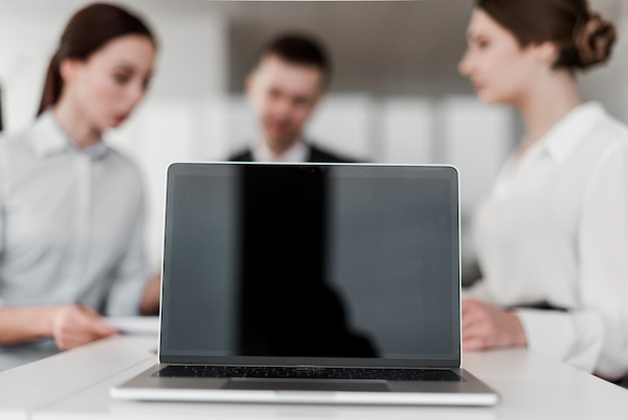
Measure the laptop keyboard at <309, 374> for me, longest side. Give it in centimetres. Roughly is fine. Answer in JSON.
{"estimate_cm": 34}
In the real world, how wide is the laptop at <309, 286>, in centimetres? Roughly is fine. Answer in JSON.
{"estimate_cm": 34}
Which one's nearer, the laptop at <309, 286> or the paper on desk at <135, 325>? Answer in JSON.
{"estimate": "laptop"}
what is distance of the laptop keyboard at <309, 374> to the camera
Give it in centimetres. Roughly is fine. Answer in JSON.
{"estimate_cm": 112}
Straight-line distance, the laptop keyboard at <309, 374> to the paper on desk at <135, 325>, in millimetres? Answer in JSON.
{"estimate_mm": 529}
